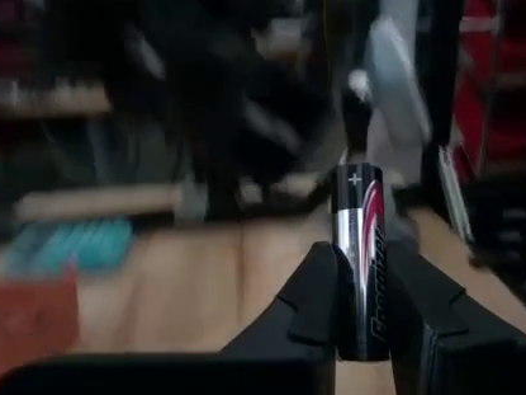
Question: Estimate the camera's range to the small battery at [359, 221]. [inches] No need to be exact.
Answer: 4 in.

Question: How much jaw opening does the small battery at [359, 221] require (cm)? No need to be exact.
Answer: 1 cm.

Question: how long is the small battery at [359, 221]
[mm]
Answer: 47 mm.

